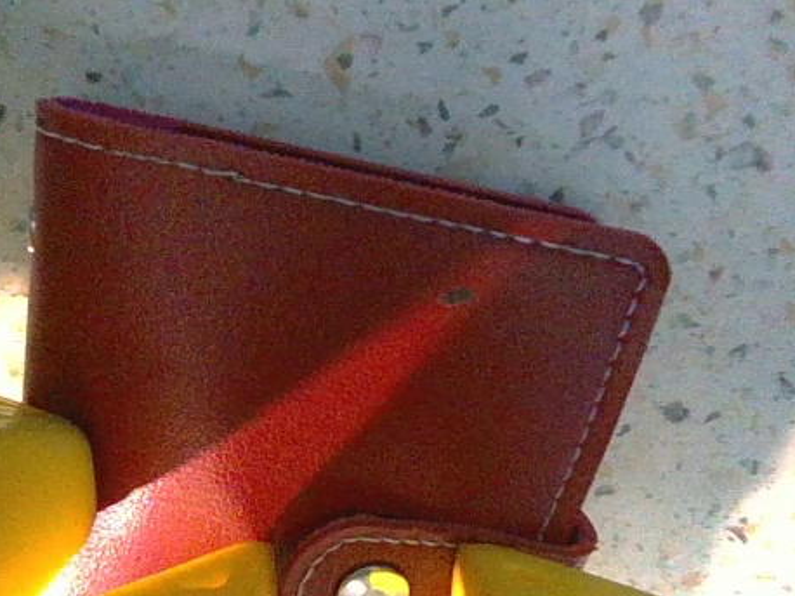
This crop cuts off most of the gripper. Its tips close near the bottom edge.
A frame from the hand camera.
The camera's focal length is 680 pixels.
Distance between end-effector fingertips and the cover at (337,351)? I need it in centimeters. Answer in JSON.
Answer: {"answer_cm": 3.4}
